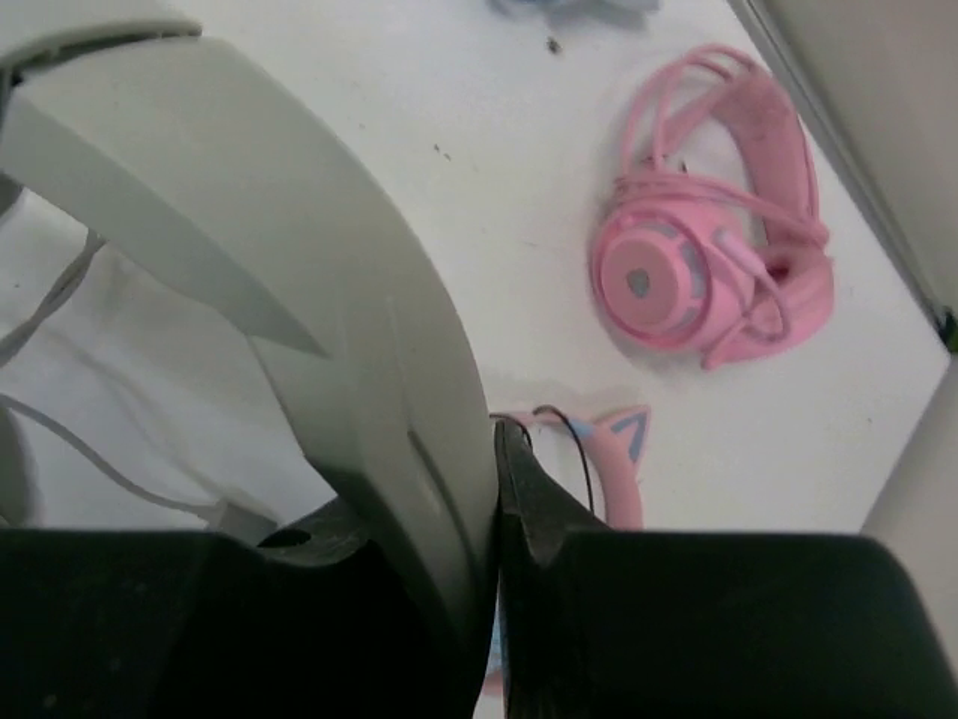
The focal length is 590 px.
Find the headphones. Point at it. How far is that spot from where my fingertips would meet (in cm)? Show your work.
Where the fingertips would meet: pixel (468, 430), depth: about 14.9 cm
Headphones: pixel (680, 280), depth: about 33.8 cm
Forward = object depth - fingertip depth = 33.8 - 14.9 = 18.9 cm
Right of the fingertips: about 11.4 cm
Down from the fingertips: about -6.2 cm
Straight-line distance = sqrt(forward^2 + right^2 + down^2) = sqrt(18.9^2 + 11.4^2 + (-6.2)^2) = 22.9 cm
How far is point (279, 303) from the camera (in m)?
0.074
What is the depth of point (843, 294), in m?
0.531
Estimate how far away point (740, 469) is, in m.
0.493
